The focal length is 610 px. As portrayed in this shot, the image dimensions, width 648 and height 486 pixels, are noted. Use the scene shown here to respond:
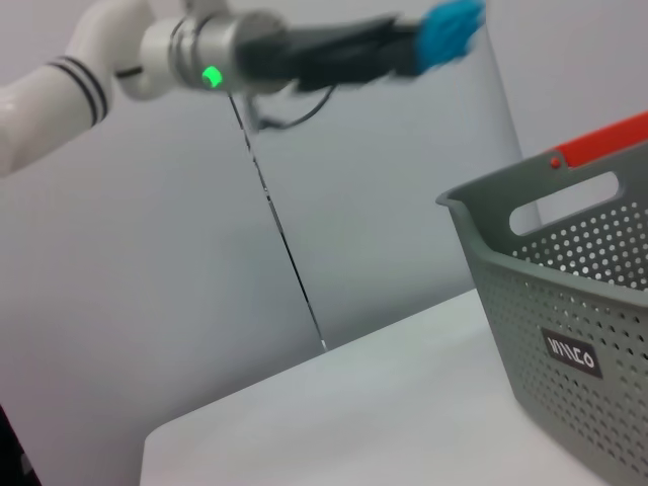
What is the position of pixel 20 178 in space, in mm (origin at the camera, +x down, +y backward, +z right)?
(-81, -747, -373)

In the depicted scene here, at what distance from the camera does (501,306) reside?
45.3 cm

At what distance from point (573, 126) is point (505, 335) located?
0.376 m

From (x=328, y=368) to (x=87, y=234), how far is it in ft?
1.125

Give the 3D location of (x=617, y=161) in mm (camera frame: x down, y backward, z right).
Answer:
(-75, -555, 257)

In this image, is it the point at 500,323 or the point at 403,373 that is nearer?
the point at 500,323

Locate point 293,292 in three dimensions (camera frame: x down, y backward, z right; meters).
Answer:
(0.064, -0.845, -0.051)

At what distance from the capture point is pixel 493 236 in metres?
0.541

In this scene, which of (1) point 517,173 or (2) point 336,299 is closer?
(1) point 517,173

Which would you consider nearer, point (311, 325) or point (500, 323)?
point (500, 323)

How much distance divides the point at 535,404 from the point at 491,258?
0.425ft

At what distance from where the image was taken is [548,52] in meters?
0.732

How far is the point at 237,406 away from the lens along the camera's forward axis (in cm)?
74.2

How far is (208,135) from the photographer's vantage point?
2.604 ft

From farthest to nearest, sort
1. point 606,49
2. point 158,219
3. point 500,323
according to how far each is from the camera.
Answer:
point 158,219
point 606,49
point 500,323

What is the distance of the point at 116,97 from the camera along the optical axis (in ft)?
2.509

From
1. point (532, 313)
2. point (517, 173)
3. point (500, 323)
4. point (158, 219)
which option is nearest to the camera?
point (532, 313)

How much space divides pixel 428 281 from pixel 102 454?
19.45 inches

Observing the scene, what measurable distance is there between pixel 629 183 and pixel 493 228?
134 mm

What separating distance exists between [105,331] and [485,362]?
1.544 ft

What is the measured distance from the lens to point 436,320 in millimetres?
782

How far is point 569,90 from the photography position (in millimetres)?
725

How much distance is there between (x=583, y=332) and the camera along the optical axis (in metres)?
0.349
